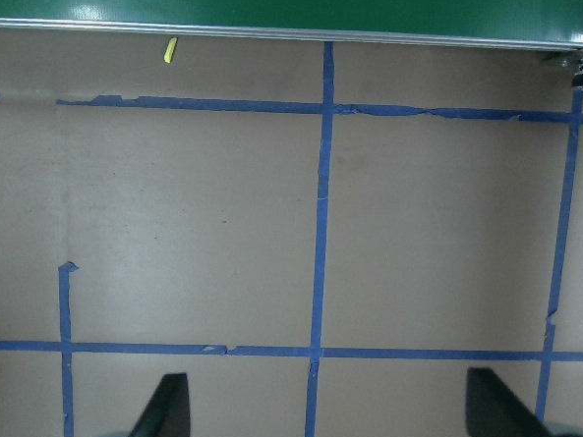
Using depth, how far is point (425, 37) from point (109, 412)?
46.1 cm.

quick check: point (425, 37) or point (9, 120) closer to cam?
Point (425, 37).

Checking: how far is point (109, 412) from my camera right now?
46.6 cm.

